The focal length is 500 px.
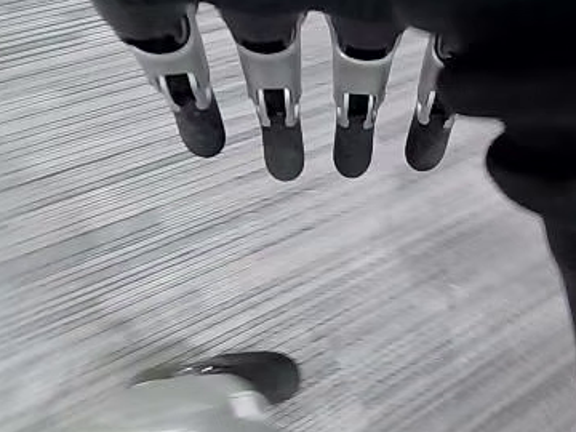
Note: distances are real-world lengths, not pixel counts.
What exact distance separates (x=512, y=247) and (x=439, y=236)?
0.11 metres

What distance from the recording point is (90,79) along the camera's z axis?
0.61 metres

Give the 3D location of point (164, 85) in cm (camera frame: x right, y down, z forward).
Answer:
(-3.3, -3.5, 14.6)

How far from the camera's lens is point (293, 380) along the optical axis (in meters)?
0.54

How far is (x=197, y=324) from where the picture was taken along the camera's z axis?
0.56 m

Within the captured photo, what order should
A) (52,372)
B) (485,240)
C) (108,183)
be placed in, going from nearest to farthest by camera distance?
(52,372) → (108,183) → (485,240)

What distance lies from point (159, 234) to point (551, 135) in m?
0.55

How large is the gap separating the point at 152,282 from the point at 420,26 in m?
0.53

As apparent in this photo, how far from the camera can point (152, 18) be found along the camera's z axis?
10.4 centimetres

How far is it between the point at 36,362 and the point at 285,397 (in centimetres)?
24.9

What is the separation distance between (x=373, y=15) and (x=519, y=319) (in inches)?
25.05

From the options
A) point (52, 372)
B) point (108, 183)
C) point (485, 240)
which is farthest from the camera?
point (485, 240)

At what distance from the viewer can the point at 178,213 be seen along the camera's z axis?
23.17 inches

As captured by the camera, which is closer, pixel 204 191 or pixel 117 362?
pixel 117 362

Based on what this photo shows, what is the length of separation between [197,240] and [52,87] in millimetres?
229

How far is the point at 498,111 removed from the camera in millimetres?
63

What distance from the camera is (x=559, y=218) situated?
6.2 cm

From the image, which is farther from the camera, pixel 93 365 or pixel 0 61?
pixel 0 61

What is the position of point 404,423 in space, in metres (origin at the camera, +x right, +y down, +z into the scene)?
(0.136, 0.244, 0.562)

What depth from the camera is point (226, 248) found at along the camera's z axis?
0.59 meters

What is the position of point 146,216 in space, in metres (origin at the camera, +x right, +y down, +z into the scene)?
(-0.154, 0.002, 0.581)

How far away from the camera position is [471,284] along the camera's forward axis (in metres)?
0.63

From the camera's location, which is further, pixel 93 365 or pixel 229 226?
pixel 229 226
